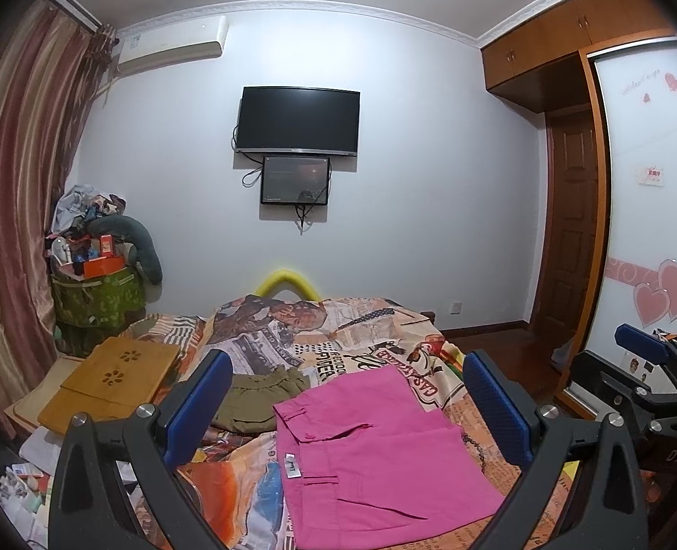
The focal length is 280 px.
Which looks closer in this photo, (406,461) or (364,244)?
(406,461)

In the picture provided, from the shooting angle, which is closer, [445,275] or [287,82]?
[287,82]

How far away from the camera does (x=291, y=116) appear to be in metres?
1.443

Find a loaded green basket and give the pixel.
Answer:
(98,294)

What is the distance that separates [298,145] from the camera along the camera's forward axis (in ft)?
4.898

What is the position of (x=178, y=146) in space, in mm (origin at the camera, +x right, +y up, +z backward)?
(-1023, 810, -1415)

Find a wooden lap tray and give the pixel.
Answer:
(112,380)

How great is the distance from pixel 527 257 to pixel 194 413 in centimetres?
267.3

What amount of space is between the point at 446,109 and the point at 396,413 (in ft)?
6.491

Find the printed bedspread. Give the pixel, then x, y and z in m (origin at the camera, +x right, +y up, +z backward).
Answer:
(346, 335), at (0.027, -0.196, -0.895)

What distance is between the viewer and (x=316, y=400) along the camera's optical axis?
0.535 meters

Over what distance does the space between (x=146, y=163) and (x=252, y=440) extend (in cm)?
177.0

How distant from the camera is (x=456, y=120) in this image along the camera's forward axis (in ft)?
5.495

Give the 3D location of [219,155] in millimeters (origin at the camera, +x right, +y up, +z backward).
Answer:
(-736, 730, -1487)

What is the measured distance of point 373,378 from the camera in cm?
61.2

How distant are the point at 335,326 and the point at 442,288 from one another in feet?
4.274

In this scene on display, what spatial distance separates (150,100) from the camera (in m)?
1.282

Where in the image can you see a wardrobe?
(653, 208)

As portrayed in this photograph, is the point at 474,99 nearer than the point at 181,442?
No

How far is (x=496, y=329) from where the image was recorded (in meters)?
2.191

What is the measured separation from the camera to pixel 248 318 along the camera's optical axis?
2.978 feet
